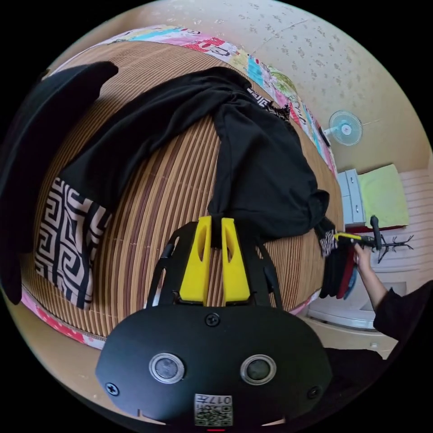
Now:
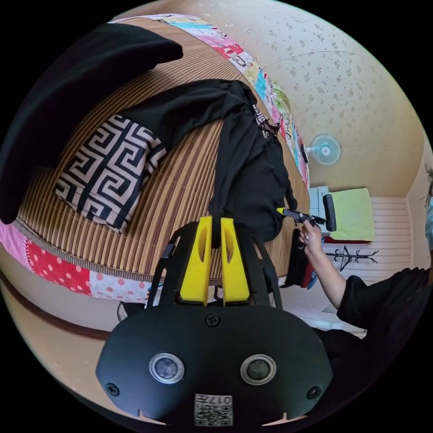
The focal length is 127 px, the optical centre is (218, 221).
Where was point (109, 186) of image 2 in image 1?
[66, 266]
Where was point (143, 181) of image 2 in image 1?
[90, 255]
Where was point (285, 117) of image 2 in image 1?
[294, 100]
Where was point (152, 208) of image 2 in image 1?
[112, 280]
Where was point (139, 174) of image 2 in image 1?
[80, 251]
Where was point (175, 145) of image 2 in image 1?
[121, 189]
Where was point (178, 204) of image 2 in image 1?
[142, 269]
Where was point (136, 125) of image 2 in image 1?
[67, 188]
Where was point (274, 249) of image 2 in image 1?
[303, 271]
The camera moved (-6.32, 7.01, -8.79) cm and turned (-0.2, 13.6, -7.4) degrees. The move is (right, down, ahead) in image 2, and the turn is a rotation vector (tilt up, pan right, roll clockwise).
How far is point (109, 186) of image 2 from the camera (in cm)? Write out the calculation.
In image 1: (66, 266)
Lens distortion: too large to triangulate
Depth: about 11.4 cm
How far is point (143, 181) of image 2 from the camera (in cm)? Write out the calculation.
In image 1: (90, 255)
Lens distortion: too large to triangulate
Depth: about 14.4 cm
